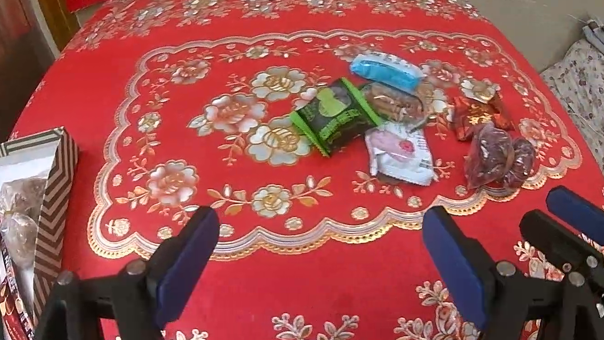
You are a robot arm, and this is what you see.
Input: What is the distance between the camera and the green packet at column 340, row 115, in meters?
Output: About 0.232 m
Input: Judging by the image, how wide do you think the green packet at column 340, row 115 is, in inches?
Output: About 2.4 in
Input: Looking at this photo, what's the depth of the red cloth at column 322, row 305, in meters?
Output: About 0.165 m
